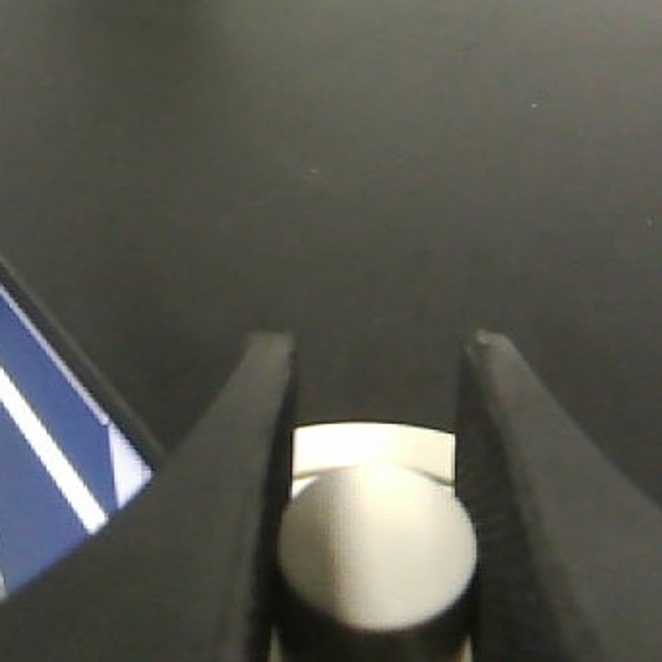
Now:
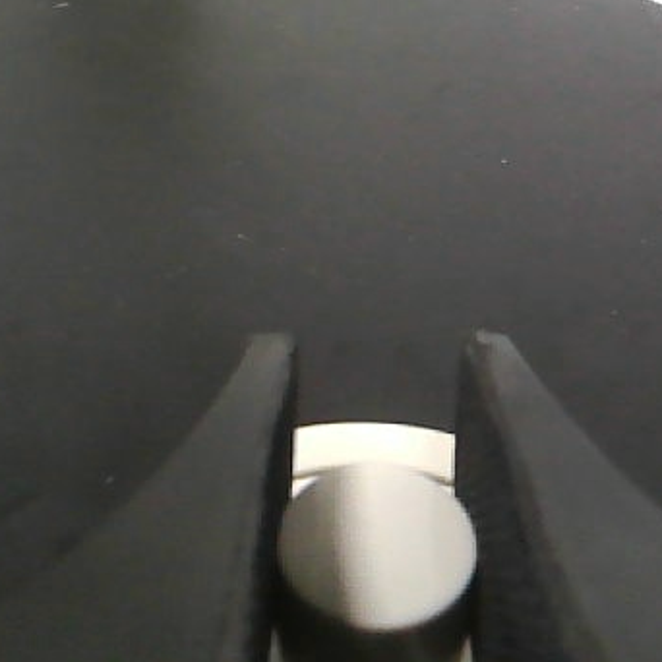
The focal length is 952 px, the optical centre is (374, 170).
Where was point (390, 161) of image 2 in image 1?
[432, 108]
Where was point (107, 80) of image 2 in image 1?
[162, 45]
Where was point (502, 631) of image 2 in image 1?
on the gripper
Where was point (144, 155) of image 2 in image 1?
[211, 107]
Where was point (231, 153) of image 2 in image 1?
[289, 104]
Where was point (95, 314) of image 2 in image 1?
[200, 233]
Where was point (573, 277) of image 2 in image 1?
[608, 196]
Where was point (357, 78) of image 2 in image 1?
[389, 40]
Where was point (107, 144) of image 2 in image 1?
[175, 98]
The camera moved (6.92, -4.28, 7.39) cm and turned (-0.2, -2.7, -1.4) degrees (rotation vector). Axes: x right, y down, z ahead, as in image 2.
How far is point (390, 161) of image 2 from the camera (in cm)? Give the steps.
In image 1: (432, 108)
Lens distortion: small
Without the rotation = (432, 108) rotated by (0.2, 2.7, 1.4) degrees = (479, 106)
Shift in x = 479 - 390 = 89 px
Pixels from centre = 479 - 374 = 105 px
Depth = (focal length * move right - pixels from centre * move ahead) / shift = (952 * 6.92 - 105 * 7.39) / 89 = (6587.84 - 775.95) / 89 = 5811.89 / 89 = 65.3 cm
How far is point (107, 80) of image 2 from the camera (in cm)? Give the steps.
In image 1: (162, 45)
Lens distortion: small
Without the rotation = (162, 45) rotated by (0.2, 2.7, 1.4) degrees = (212, 38)
Shift in x = 212 - 107 = 105 px
Pixels from centre = 212 - 374 = -162 px
Depth = (focal length * move right - pixels from centre * move ahead) / shift = (952 * 6.92 - (-162) * 7.39) / 105 = (6587.84 - (-1197.18)) / 105 = 7785.02 / 105 = 74.1 cm
